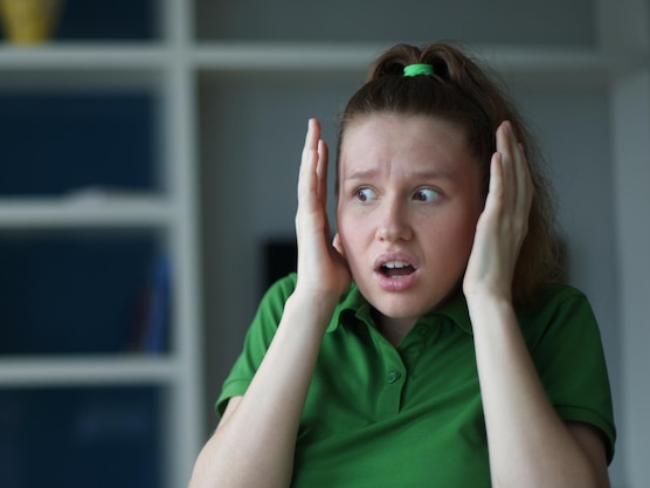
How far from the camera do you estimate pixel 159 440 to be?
3808 mm

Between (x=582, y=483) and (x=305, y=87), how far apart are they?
9.38ft

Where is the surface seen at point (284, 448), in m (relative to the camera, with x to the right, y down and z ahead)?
(-0.04, 0.20, 1.08)

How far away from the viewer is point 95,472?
375cm

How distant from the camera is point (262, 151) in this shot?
148 inches

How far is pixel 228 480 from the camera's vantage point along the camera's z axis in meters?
1.10

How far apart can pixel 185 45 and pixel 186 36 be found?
27 millimetres

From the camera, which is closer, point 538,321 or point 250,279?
point 538,321

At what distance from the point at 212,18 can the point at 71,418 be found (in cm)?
141

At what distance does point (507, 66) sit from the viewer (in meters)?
3.52

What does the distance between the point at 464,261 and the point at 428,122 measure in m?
0.14

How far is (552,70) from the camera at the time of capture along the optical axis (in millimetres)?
3636

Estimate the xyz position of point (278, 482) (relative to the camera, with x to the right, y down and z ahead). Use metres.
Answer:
(-0.04, 0.23, 1.08)

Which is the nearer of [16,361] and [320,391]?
[320,391]

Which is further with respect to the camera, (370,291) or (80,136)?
(80,136)

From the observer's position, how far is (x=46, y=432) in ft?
12.3

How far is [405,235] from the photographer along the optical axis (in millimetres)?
1089

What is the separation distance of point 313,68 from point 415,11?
22.0 inches

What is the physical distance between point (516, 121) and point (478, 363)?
289mm

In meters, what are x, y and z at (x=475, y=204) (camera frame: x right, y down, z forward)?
(0.15, -0.04, 1.14)

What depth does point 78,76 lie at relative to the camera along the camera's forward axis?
3.59 meters
